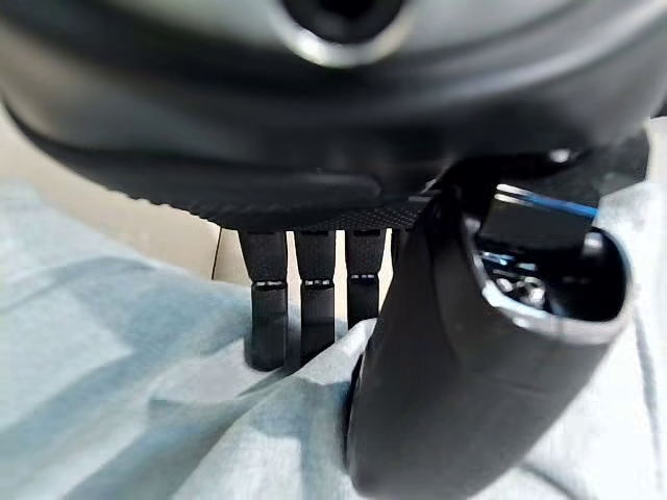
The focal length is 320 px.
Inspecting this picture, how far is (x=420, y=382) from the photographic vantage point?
0.062m

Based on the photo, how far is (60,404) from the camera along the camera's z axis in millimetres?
113

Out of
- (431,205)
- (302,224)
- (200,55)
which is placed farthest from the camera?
(302,224)

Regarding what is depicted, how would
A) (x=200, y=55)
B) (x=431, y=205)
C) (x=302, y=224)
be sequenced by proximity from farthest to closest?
(x=302, y=224)
(x=431, y=205)
(x=200, y=55)

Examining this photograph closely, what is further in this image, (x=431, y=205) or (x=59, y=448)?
(x=59, y=448)

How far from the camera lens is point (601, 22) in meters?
0.039

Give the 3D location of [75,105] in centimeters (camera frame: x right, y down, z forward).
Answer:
(-4.0, -2.3, 4.6)

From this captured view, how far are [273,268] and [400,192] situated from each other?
0.074 meters

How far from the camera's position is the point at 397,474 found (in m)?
0.076

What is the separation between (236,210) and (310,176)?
0.077 ft

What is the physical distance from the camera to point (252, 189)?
5.9cm

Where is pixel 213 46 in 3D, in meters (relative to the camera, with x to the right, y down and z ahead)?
(-0.017, -0.028, 0.040)

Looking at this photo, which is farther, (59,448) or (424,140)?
(59,448)

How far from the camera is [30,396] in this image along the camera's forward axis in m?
0.113

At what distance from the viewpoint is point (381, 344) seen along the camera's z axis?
0.071m

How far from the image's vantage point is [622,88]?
0.147ft

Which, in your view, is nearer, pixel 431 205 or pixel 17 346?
pixel 431 205

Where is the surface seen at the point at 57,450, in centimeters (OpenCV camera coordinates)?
(-9.4, 6.1, 10.1)

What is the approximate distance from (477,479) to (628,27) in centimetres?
8.6

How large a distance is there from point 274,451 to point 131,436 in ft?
0.183

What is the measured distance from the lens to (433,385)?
60 millimetres

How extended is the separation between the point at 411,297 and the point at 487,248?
17mm

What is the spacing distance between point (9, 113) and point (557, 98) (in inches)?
3.28
